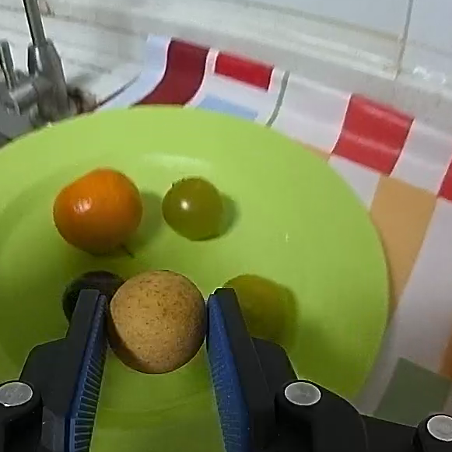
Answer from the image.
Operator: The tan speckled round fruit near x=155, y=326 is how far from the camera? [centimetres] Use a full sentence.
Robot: The tan speckled round fruit near x=155, y=326 has a depth from the camera of 11.4 centimetres.
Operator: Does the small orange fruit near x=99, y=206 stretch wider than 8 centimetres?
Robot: No
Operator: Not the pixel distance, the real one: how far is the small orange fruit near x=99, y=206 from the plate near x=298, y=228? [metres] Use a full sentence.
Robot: Between the small orange fruit near x=99, y=206 and the plate near x=298, y=228, the distance is 0.093 metres.
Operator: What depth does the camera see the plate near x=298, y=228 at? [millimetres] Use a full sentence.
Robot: The plate near x=298, y=228 sits 219 millimetres from the camera.
